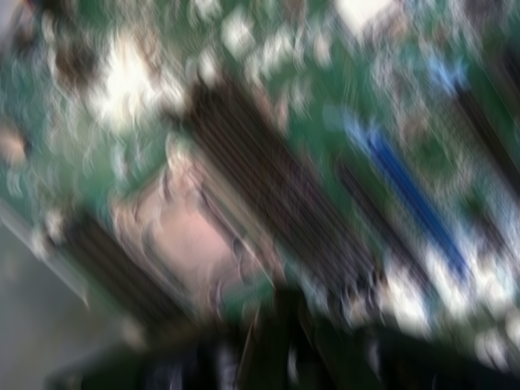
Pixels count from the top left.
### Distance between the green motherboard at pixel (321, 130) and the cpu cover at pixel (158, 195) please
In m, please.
0.10

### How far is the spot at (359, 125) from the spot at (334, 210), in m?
0.05

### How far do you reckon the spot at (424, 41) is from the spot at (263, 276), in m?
0.15

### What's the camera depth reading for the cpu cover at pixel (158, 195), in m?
0.18

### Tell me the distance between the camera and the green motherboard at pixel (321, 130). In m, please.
0.16

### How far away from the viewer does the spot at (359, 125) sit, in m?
0.14

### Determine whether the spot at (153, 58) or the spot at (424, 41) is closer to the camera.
spot at (424, 41)

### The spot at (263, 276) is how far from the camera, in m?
0.20

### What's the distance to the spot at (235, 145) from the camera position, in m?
0.17

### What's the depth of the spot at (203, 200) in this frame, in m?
0.18

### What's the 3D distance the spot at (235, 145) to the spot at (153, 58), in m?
0.06

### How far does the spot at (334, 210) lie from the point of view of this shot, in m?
0.17

